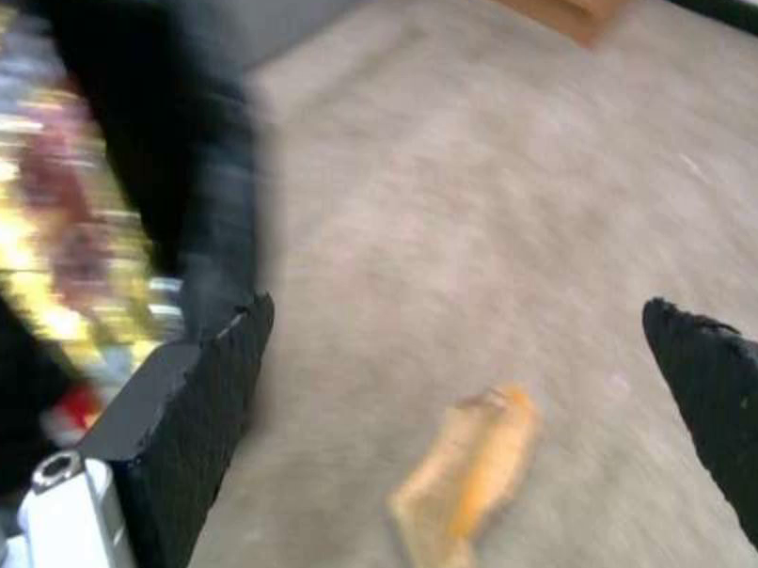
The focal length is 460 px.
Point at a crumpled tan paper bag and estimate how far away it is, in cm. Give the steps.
Position in the image: (465, 484)
Opposite edges: (421, 462), (501, 505)
Apparent size = sqrt((501 - 421)^2 + (505 - 462)^2) = 91 px
Physical size ≈ 8.6 cm
Distance from the camera = focal length * physical size / apparent size = 460 * 8.6 / 91 = 43.5 cm
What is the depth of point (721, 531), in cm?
45.7
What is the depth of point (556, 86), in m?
0.870
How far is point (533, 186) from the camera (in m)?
0.712
